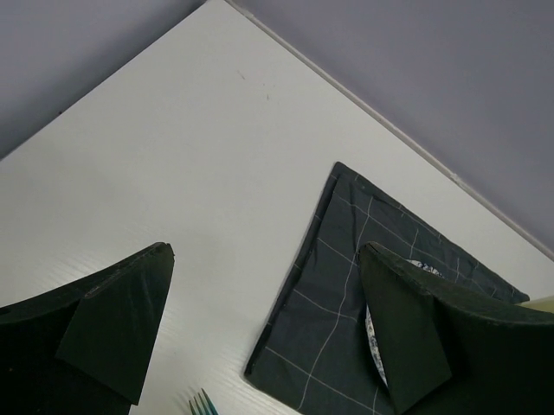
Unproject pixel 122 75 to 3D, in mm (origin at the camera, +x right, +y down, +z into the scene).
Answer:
(-212, -184, 452)

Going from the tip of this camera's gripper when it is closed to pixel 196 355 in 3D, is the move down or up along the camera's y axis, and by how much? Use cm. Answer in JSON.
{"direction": "down", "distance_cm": 13.6}

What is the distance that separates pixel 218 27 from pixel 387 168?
0.385 meters

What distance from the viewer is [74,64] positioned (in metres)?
0.409

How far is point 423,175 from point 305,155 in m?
0.270

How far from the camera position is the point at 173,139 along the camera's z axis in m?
0.447

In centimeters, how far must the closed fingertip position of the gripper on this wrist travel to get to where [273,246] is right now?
30.2

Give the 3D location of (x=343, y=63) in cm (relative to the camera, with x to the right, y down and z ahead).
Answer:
(12.2, -28.4, 64.3)

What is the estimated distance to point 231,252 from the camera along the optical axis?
1.382ft

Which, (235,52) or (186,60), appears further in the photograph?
(235,52)

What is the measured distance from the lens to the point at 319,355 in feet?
1.351

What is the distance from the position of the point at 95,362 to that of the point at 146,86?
17.69 inches

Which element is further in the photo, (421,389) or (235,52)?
(235,52)

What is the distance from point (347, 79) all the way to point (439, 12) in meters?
0.192

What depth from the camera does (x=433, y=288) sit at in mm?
92

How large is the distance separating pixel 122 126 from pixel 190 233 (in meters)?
0.162

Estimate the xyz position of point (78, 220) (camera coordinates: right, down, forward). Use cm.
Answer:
(-21.5, 0.8, 35.9)

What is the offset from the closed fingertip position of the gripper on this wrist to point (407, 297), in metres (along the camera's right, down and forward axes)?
(0.043, 0.009, -0.051)

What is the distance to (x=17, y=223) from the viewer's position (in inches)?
13.13

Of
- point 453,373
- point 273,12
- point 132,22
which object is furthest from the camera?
point 273,12

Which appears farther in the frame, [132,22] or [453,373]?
[132,22]

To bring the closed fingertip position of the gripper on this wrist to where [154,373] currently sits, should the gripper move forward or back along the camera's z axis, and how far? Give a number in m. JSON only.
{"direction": "forward", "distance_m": 0.185}

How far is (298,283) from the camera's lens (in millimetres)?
436

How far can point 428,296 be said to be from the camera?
0.085 m

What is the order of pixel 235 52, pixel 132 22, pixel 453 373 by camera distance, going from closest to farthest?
pixel 453 373, pixel 132 22, pixel 235 52

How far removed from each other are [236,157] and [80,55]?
227 mm

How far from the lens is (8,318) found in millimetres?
69
